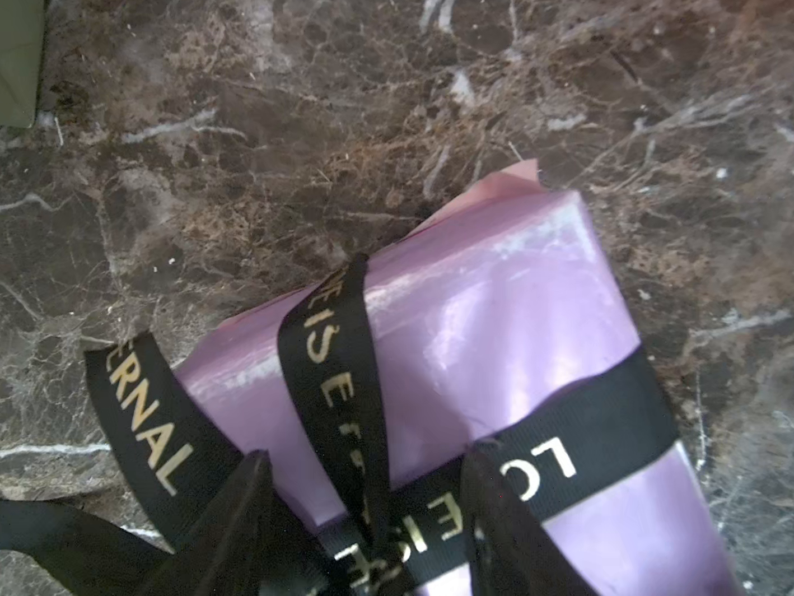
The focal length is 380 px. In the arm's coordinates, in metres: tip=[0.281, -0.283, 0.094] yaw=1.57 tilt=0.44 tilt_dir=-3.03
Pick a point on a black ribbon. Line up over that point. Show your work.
Black ribbon: at (587, 418)
Spot straight below the gripper: (364, 472)
Offset right in the image ~ 0.056 m
Offset up in the image ~ 0.012 m
Image right, in the arm's axes = (cos(yaw), sin(yaw)) = (cos(1.57), sin(1.57)) = (0.001, 1.000)
Image up, in the arm's axes = (-sin(yaw), cos(yaw)) = (-1.000, 0.001)
Move = offset right * image right + offset up * image up = 0.056 * (0.001, 1.000) + 0.012 * (-1.000, 0.001) = (-0.012, 0.056) m
Target = tip + move = (0.281, -0.283) + (-0.012, 0.056) = (0.269, -0.227) m
Length of the move = sqrt((-0.012)**2 + 0.056**2) = 0.057 m
Lined up already (within 0.02 m)? 0.057 >= 0.02, so no
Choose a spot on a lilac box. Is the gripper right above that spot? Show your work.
Lilac box: at (470, 319)
Spot straight below the gripper: (364, 472)
Offset right in the image ~ 0.026 m
Offset up in the image ~ 0.036 m
Image right, in the arm's axes = (cos(yaw), sin(yaw)) = (cos(1.57), sin(1.57)) = (0.001, 1.000)
Image up, in the arm's axes = (-sin(yaw), cos(yaw)) = (-1.000, 0.001)
Move = offset right * image right + offset up * image up = 0.026 * (0.001, 1.000) + 0.036 * (-1.000, 0.001) = (-0.036, 0.026) m
Target = tip + move = (0.281, -0.283) + (-0.036, 0.026) = (0.245, -0.257) m
Length of the move = sqrt((-0.036)**2 + 0.026**2) = 0.044 m
Lined up (within 0.02 m)? 0.044 >= 0.02, so no
